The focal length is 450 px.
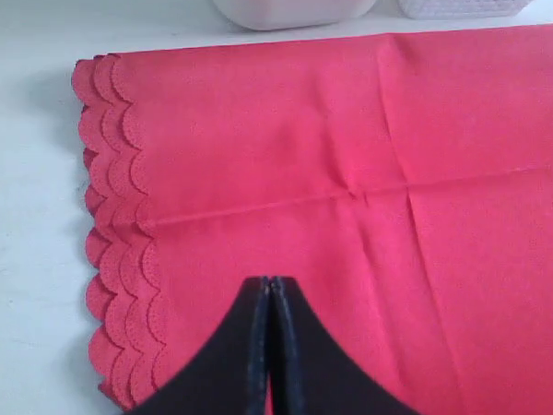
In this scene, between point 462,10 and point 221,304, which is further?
point 462,10

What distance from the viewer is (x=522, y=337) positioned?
0.353 meters

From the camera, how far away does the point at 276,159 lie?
0.363m

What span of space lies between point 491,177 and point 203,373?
368 mm

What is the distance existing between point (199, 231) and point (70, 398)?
137 millimetres

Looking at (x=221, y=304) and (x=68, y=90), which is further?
(x=68, y=90)

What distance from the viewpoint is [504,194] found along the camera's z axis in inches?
15.03

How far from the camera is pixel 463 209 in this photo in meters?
0.373

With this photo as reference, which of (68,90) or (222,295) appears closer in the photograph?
(222,295)

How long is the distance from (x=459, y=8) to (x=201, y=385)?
1.437 feet

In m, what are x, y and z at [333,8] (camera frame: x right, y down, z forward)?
(0.048, -0.167, 0.377)

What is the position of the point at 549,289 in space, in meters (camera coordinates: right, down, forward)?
(0.214, 0.063, 0.365)

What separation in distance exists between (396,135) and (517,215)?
0.384 feet

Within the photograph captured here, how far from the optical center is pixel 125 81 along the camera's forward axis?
34.5cm

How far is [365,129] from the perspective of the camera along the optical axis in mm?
379

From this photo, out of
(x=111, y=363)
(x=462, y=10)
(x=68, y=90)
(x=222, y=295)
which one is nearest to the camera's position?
(x=111, y=363)

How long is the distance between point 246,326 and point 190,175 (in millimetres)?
272

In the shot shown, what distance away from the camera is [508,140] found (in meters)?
0.395

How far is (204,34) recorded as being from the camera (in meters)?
0.389

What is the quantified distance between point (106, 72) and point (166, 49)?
0.202ft

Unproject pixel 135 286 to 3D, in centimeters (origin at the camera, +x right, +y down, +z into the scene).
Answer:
(-9.9, 5.6, 32.3)

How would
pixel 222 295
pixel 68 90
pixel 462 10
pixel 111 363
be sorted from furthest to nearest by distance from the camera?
pixel 462 10
pixel 68 90
pixel 222 295
pixel 111 363

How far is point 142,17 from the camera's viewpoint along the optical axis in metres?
0.385
